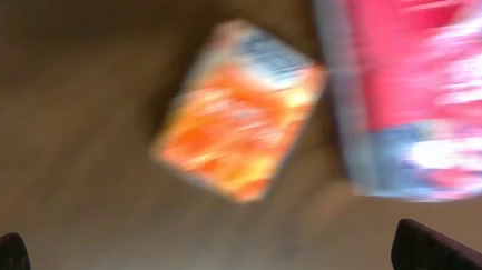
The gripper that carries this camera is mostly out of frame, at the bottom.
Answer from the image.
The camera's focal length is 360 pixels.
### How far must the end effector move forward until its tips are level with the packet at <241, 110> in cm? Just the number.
8.5

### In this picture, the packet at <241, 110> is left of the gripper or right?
right

